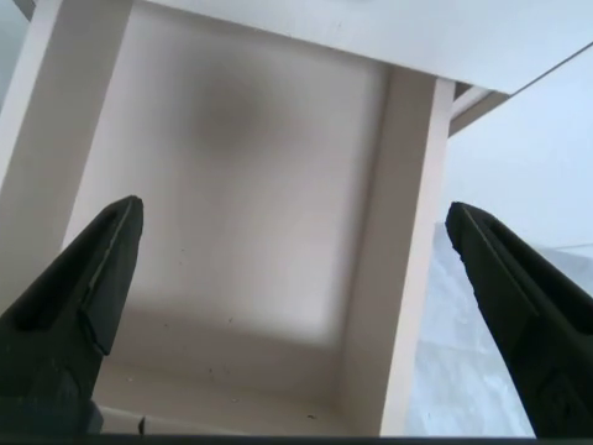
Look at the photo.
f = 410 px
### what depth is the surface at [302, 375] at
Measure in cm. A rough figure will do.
approximately 43 cm

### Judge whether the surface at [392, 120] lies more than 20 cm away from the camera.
yes

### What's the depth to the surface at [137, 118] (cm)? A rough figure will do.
approximately 44 cm

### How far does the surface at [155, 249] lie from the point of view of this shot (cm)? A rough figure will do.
approximately 43 cm

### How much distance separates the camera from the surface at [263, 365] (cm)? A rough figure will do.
approximately 43 cm

